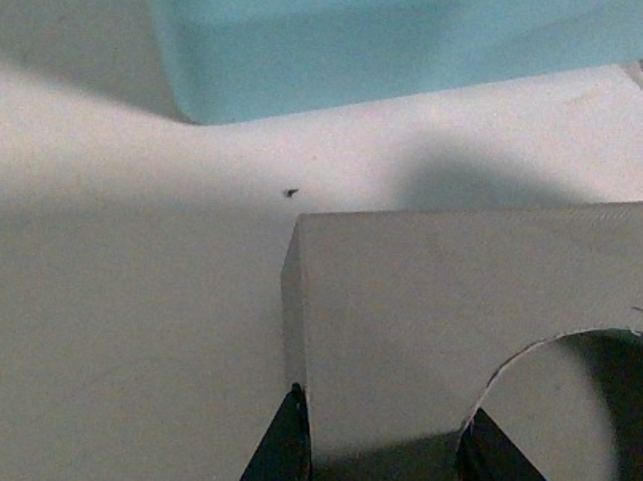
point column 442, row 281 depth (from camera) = 4 inches
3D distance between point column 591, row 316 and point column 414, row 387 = 1 inch
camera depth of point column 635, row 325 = 4 inches
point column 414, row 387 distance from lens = 3 inches
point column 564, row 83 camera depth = 8 inches
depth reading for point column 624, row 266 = 4 inches
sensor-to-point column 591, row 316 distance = 4 inches
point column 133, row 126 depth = 7 inches
